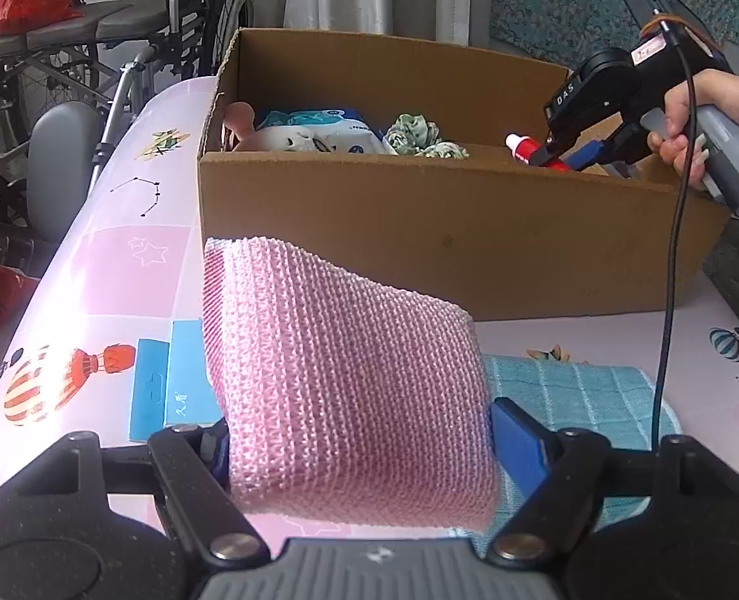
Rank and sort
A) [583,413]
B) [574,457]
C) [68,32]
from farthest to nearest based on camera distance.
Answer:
[68,32] > [583,413] > [574,457]

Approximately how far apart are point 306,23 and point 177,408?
94.5cm

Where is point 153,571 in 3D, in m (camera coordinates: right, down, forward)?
(-0.028, 0.035, 0.050)

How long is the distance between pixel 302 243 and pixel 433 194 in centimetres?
7.4

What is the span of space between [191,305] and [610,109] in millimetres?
351

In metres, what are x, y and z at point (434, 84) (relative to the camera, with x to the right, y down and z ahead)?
(0.070, -0.234, 0.484)

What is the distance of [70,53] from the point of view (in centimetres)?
99.5

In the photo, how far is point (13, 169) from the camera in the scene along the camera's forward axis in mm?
994

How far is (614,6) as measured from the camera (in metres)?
1.359

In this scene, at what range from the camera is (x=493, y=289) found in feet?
1.010

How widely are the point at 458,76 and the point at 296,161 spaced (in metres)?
0.345

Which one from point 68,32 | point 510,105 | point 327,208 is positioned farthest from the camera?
point 68,32

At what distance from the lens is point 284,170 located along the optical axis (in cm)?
21.9

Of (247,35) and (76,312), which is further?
(247,35)

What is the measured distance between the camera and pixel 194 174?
1.391ft

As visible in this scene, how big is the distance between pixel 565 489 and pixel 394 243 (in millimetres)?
202

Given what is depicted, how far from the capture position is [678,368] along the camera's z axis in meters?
0.335

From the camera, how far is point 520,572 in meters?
0.053

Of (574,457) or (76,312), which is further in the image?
(76,312)

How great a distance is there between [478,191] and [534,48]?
1584 millimetres

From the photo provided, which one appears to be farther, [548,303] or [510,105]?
[510,105]

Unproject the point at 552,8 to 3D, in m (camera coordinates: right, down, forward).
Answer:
(0.641, -1.023, 1.371)

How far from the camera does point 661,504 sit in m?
0.061
